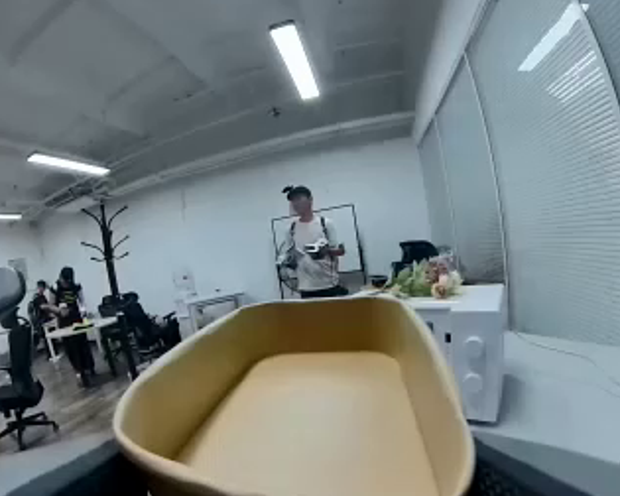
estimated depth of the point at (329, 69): 3.94 m
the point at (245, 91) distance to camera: 4.36 m
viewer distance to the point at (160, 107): 4.22 m
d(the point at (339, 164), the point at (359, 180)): 0.39 m
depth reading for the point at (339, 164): 4.56 m
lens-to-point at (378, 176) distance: 4.45 m
